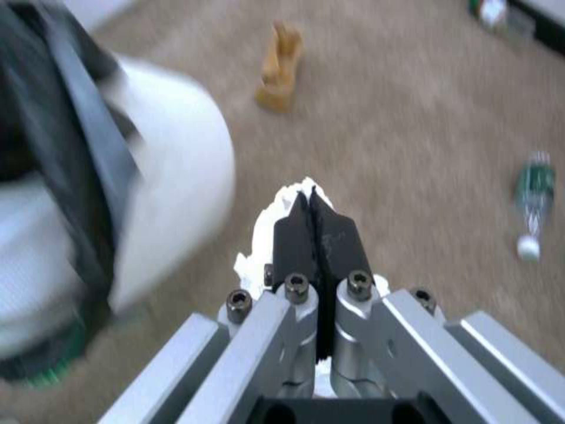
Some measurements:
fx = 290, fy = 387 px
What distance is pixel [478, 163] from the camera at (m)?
0.645
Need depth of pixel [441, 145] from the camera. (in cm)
66.2
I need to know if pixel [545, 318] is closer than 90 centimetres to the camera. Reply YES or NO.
YES.
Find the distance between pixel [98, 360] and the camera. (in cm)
49.6
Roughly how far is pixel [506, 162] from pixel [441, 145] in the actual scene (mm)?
142
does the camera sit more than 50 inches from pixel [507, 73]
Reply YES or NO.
NO.
